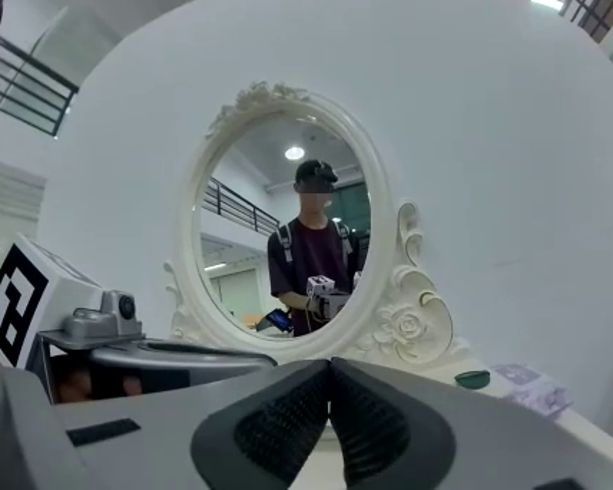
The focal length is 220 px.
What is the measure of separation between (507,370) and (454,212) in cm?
32.7

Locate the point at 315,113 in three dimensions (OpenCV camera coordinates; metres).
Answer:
(0.018, -0.325, 0.494)

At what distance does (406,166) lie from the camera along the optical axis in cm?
42.2

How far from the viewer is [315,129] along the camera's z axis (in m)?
0.512

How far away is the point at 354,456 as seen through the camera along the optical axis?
74 millimetres

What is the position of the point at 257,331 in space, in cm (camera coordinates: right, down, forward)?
(-11.5, 19.6, 46.9)

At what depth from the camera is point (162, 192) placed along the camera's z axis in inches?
23.84

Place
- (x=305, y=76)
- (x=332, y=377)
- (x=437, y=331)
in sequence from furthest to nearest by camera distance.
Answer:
(x=305, y=76) → (x=437, y=331) → (x=332, y=377)

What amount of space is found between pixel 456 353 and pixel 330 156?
0.502 meters

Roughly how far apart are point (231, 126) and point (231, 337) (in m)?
0.551

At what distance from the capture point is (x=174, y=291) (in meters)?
0.521

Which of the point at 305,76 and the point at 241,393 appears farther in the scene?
the point at 305,76

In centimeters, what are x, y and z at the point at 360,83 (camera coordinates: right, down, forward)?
(13.0, -42.0, 48.0)

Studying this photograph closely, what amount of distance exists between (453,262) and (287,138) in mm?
499

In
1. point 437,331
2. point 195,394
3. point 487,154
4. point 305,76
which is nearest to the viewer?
point 195,394

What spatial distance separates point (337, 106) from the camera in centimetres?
47.1

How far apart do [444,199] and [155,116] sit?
1016 millimetres

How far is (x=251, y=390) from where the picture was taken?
2.69 inches

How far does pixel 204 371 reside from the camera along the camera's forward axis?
0.316ft

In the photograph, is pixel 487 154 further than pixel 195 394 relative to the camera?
Yes

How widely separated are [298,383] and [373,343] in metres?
0.347

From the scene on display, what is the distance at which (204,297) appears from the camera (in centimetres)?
50.2
